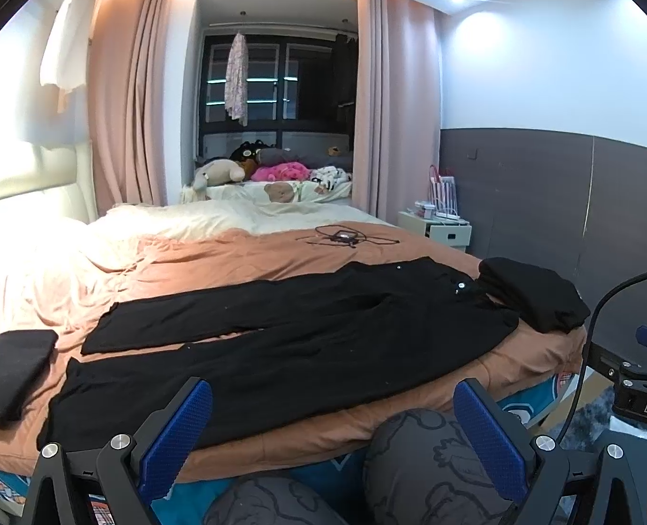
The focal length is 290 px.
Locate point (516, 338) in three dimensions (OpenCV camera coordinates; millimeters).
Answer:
(386, 143, 476)

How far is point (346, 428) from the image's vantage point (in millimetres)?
321

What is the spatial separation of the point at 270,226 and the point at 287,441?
107.3 centimetres

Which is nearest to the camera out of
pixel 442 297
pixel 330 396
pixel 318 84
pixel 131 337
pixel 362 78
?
pixel 330 396

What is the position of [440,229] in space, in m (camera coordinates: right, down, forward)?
(0.707, -0.211, 1.664)

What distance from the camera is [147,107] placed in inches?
51.11

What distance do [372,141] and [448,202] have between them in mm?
647

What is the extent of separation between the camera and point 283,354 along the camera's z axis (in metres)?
0.44

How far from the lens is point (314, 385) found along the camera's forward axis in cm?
36.4

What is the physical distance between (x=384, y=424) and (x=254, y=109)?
2.68 meters

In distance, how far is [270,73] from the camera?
2271 millimetres

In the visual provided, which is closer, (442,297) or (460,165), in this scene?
(442,297)

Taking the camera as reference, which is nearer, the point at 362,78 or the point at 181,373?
the point at 181,373

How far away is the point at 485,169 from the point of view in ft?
5.18

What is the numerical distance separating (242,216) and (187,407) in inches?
49.03

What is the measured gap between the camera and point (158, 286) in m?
0.71

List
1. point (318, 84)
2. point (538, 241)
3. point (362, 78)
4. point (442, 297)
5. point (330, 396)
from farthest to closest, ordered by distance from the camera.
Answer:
1. point (318, 84)
2. point (362, 78)
3. point (538, 241)
4. point (442, 297)
5. point (330, 396)

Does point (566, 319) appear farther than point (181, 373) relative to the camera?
Yes

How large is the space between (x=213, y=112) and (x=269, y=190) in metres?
1.20

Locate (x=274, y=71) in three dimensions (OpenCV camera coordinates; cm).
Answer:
(-46.0, -179.2, 226.7)

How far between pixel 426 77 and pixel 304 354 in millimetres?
2108

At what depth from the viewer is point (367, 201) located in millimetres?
1856

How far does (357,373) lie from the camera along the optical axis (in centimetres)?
38.7
